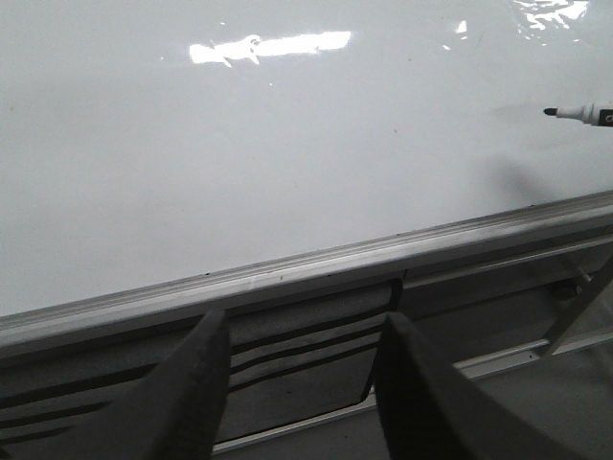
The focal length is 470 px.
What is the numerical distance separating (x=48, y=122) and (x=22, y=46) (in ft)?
0.131

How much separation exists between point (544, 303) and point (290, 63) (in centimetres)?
123.4

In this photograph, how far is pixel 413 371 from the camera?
3.52 inches

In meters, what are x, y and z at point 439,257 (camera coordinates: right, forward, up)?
(0.102, 0.364, -0.036)

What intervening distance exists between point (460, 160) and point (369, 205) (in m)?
0.073

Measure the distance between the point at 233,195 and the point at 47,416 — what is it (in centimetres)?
29.0

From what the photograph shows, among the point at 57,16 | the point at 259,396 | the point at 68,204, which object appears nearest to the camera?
the point at 57,16

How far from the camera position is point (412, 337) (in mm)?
99

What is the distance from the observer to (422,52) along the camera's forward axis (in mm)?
306

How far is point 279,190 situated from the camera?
30.5 cm

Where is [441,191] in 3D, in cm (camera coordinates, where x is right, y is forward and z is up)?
(9.6, 33.8, 1.4)

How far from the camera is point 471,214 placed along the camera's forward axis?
35.1cm

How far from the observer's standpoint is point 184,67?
272 mm

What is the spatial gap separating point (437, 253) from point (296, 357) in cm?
20.4

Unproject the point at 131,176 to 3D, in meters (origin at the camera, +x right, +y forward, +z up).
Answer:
(-0.103, 0.280, 0.020)

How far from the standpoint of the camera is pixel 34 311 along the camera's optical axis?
0.937ft

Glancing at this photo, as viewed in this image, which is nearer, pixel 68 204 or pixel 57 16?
pixel 57 16

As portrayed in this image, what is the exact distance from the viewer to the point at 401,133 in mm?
318

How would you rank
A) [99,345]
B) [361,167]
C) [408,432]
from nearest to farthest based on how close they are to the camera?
1. [408,432]
2. [361,167]
3. [99,345]

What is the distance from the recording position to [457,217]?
0.348 metres

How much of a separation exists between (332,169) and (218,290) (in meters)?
0.109

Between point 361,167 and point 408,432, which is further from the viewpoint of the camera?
point 361,167
